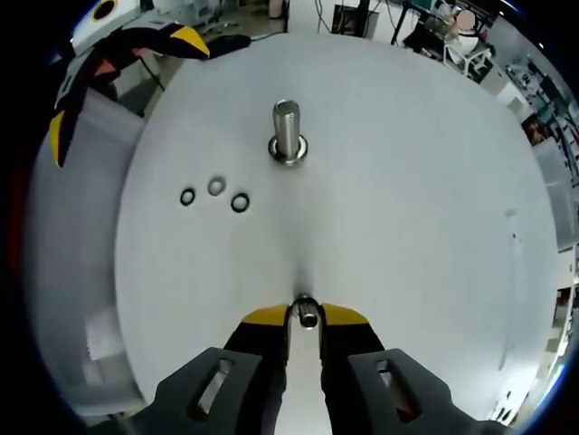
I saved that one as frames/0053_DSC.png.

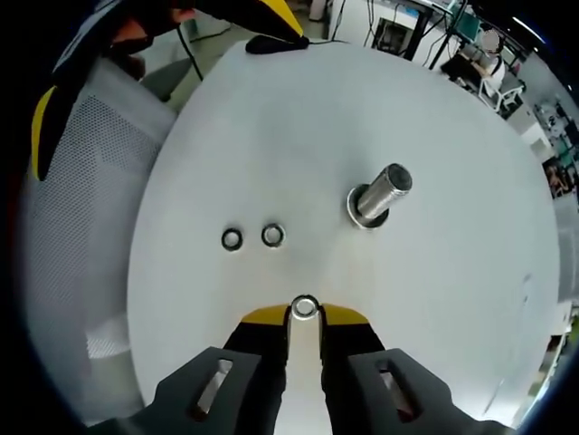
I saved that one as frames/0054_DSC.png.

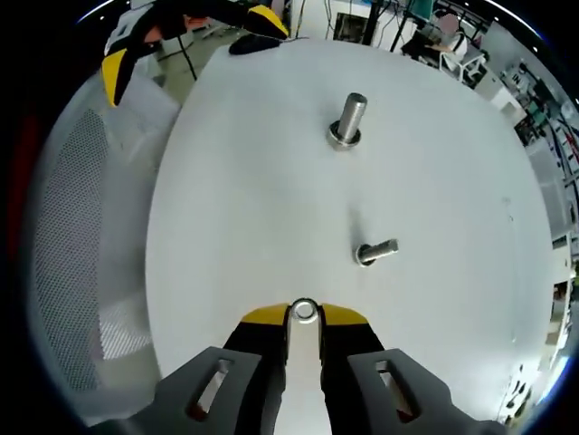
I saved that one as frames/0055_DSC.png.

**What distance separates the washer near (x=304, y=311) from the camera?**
Around 12.6 centimeters.

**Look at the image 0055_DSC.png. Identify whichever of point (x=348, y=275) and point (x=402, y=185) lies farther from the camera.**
Point (x=402, y=185).

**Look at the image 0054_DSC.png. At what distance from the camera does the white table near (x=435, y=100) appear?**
Around 21.0 centimeters.

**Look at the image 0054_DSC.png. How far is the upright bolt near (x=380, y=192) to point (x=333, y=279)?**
Around 7.5 centimeters.

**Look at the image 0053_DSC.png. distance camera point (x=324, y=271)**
Around 15.4 centimeters.

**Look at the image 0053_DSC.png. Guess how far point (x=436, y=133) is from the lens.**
Around 19.6 centimeters.

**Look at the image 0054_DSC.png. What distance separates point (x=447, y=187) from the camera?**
Around 16.6 centimeters.

